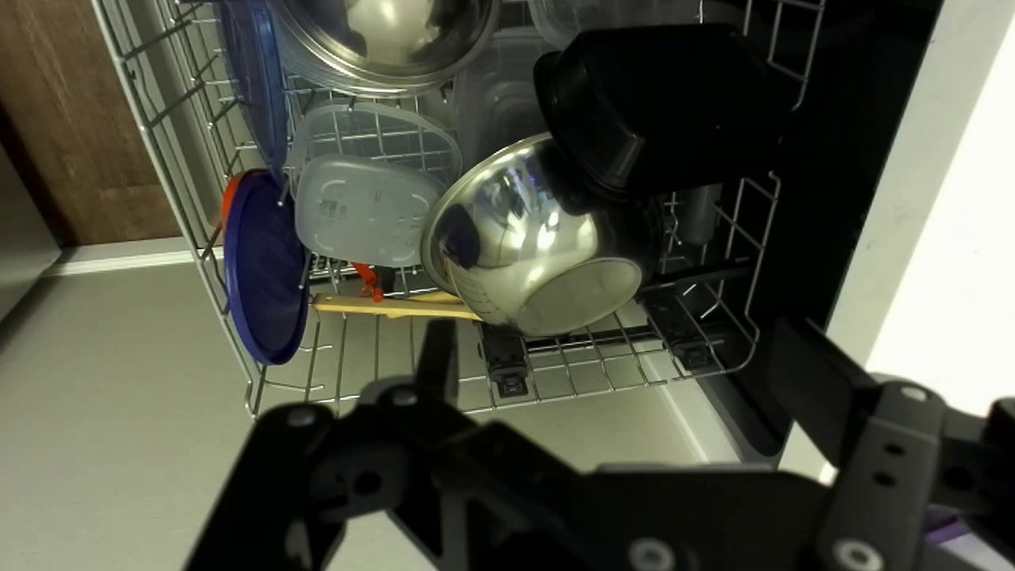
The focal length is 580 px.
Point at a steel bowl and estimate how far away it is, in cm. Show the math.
Position in the image: (392, 42)
Endpoints: (303, 44), (484, 44)
Size in the image = 484 - 303 = 181 px
True size ≈ 14.8 cm
Distance = focal length · true size / size in the image = 580 · 14.8 / 181 = 47.4 cm
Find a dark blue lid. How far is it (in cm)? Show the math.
Position in the image: (266, 252)
Endpoints: (264, 171), (268, 364)
Size in the image = √((268 - 264)² + (364 - 171)²) = 193 px
True size ≈ 18.0 cm
Distance = focal length · true size / size in the image = 580 · 18.0 / 193 = 54.1 cm
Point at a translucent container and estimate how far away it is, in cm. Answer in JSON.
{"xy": [498, 116], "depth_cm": 51.9}
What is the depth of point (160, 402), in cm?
85.0
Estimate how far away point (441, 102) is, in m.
0.561
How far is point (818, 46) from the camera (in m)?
0.478
